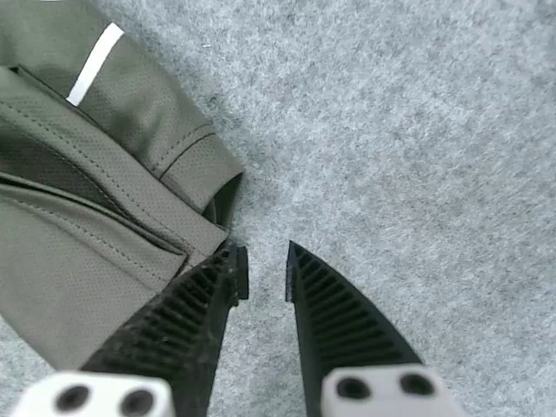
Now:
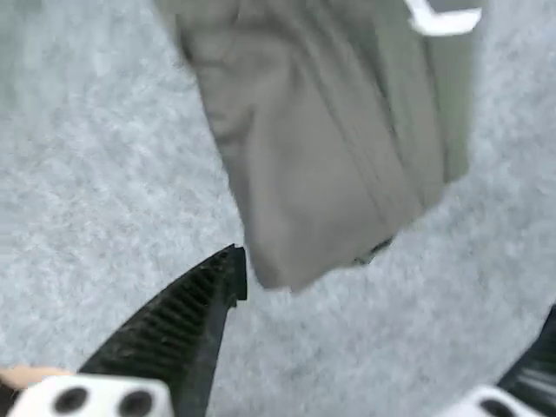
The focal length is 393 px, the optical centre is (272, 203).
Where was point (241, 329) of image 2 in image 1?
hidden
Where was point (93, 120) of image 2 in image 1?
out of view
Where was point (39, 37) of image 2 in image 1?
out of view
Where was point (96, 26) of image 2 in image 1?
out of view
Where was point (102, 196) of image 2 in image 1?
out of view
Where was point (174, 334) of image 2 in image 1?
on the gripper
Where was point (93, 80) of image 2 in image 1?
out of view
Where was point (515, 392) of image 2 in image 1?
on the gripper
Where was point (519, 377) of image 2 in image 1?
on the gripper
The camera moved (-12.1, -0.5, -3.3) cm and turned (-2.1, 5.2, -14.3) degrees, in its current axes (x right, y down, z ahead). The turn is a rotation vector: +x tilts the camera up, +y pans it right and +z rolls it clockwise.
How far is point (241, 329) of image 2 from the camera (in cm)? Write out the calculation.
In image 1: hidden, so can't triangulate
Estimated depth ~ 25.1 cm
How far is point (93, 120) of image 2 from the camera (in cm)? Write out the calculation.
In image 1: out of view, so can't triangulate
Estimated depth ~ 19.5 cm
